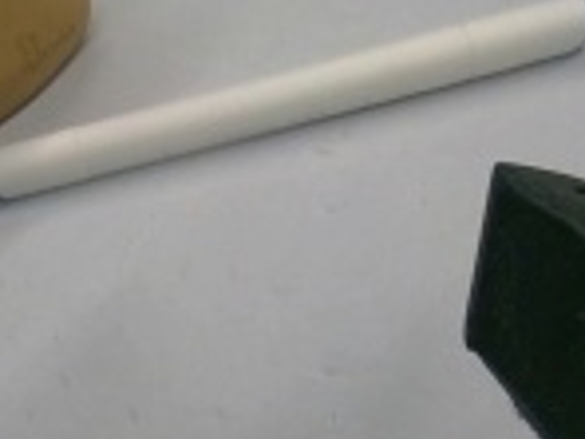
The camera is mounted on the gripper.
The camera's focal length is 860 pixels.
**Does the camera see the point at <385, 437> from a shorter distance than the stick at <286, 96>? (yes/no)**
yes

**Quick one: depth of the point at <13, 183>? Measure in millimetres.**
The point at <13, 183> sits about 192 millimetres away.

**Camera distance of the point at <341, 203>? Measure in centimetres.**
Roughly 18.5 centimetres from the viewpoint.

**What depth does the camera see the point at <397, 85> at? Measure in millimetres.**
Somewhere near 200 millimetres.

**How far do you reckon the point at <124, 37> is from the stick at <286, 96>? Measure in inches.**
About 2.3 inches apart.

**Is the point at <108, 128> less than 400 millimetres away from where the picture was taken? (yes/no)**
yes

